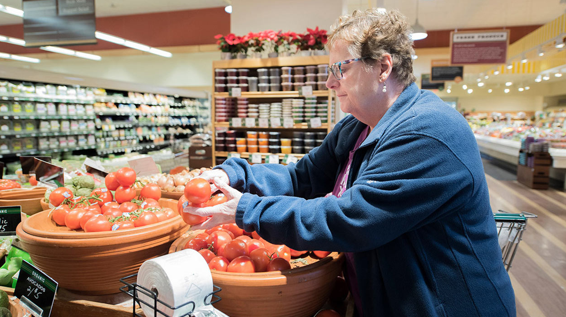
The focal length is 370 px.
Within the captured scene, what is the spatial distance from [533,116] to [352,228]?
81.7ft

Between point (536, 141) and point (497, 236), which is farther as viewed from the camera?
point (536, 141)

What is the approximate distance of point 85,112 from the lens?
25.9 feet

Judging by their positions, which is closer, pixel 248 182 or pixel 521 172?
pixel 248 182

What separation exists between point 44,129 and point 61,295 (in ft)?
22.8

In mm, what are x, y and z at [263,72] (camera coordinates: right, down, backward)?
(-251, -1072, -4581)

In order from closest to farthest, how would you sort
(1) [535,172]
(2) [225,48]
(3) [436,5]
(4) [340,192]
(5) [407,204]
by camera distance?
(5) [407,204]
(4) [340,192]
(2) [225,48]
(1) [535,172]
(3) [436,5]

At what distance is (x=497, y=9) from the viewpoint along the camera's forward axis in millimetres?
10179

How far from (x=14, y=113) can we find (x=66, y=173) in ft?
16.0

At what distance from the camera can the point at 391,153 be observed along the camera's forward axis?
3.50 ft

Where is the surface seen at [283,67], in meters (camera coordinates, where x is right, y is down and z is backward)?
(0.00, -1.11, -4.50)

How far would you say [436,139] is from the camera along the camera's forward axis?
1043 mm

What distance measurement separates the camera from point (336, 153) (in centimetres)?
168

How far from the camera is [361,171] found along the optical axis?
122 cm

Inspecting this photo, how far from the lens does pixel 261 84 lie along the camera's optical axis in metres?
4.60

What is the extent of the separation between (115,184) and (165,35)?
34.9ft

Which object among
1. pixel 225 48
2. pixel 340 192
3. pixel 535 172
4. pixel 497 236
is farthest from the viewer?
pixel 535 172

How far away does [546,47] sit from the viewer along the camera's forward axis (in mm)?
7860

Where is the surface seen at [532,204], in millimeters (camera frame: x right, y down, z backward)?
(4548, 843, -6737)

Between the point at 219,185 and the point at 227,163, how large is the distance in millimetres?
368

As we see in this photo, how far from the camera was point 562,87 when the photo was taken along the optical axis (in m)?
19.1

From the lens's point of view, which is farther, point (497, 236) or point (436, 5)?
point (436, 5)

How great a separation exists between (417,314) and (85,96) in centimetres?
835
